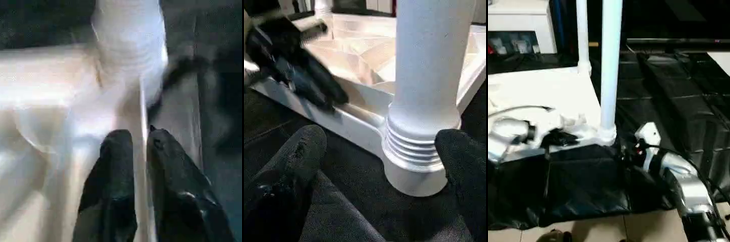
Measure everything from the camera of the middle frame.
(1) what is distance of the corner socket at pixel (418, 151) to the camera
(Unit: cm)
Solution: 14.2 centimeters from the camera.
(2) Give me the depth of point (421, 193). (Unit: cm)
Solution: The camera is 16.0 centimeters from point (421, 193).
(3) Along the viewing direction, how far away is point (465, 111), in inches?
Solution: Looks like 9.7 inches.
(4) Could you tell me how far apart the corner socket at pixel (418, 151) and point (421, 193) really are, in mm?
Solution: About 41 millimeters.
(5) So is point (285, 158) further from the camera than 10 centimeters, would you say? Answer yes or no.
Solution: No
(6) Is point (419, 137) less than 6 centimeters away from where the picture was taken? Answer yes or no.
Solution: No
